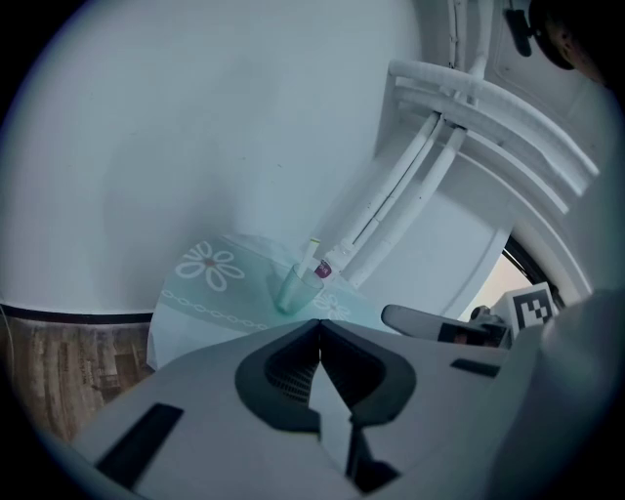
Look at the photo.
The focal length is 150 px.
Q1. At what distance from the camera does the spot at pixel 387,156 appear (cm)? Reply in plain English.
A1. Seen from the camera, the spot at pixel 387,156 lies at a depth of 94.2 cm.

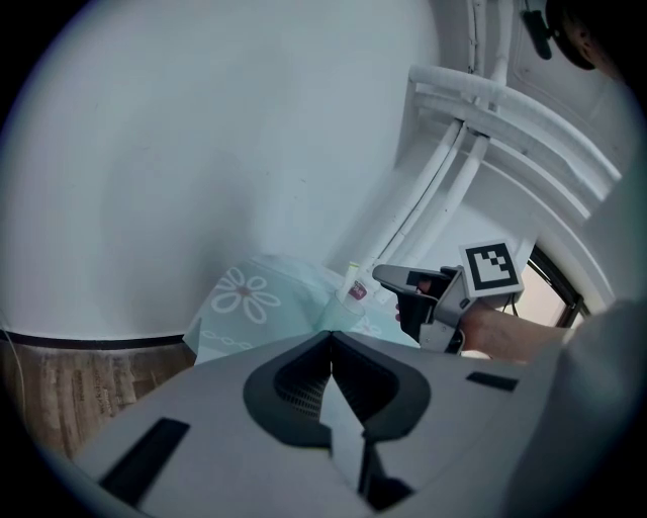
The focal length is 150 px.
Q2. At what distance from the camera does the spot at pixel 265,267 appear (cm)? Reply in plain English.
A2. Seen from the camera, the spot at pixel 265,267 lies at a depth of 41.7 cm.

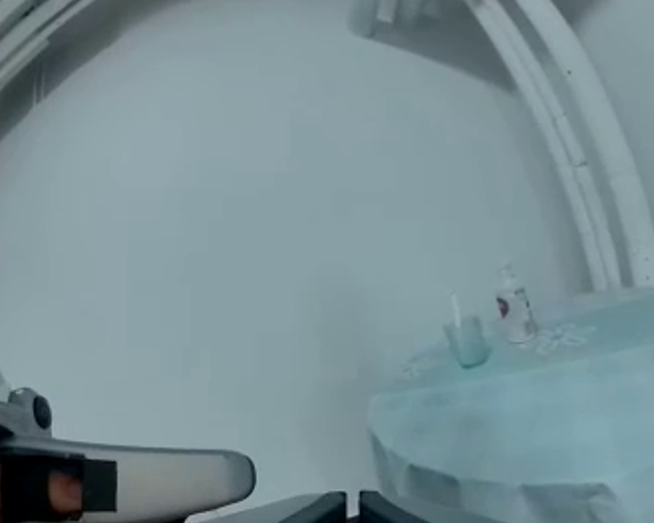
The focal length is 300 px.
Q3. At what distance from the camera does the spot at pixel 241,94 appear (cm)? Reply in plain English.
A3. Seen from the camera, the spot at pixel 241,94 lies at a depth of 121.6 cm.

